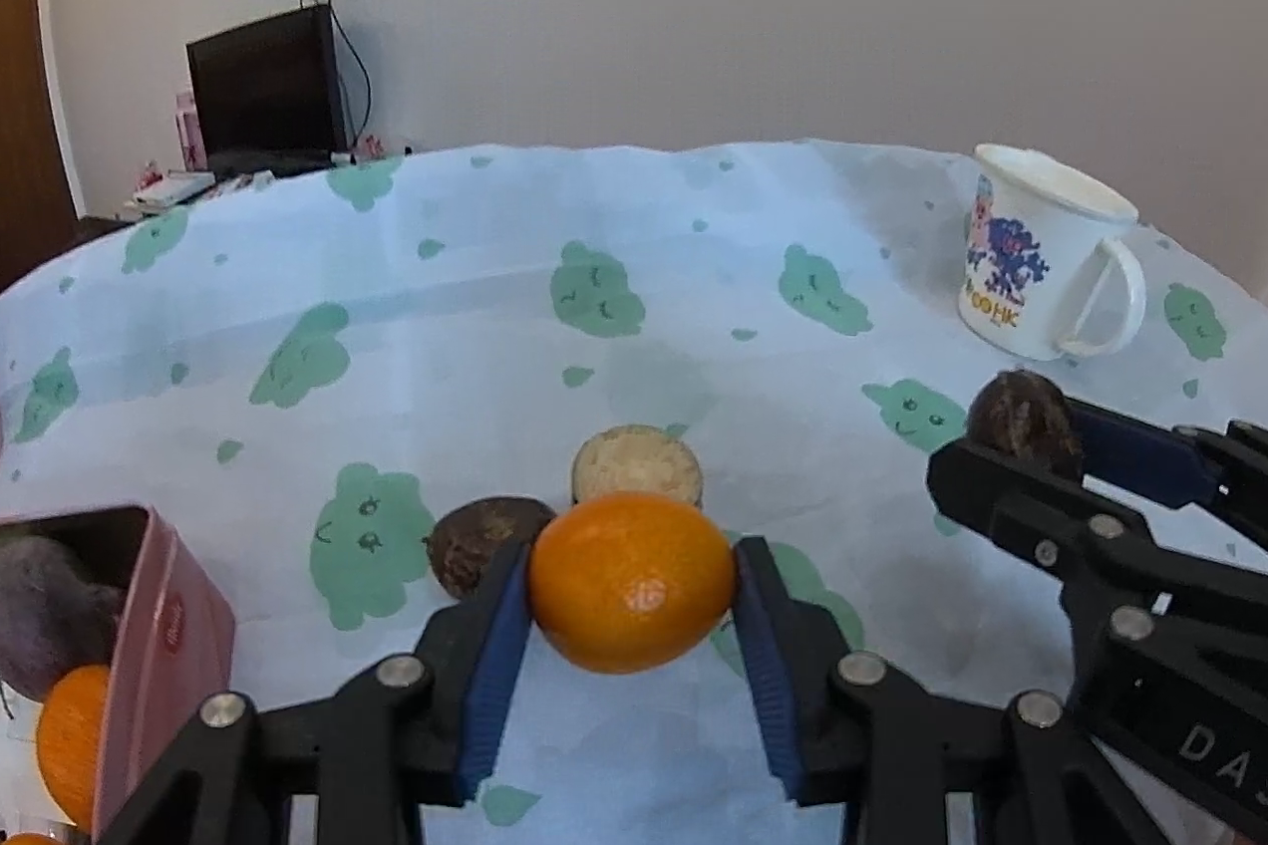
Need to know the nearer one: the dark round fruit seen at (x=475, y=530) or the round orange seen at (x=629, y=580). Use a full sentence. Answer: Between the dark round fruit seen at (x=475, y=530) and the round orange seen at (x=629, y=580), the one that comes first in depth is the round orange.
I'd like to know the width of the round orange seen at (x=629, y=580). I need it in m. Use a full sentence. Answer: In reality, the round orange seen at (x=629, y=580) is 0.038 metres wide.
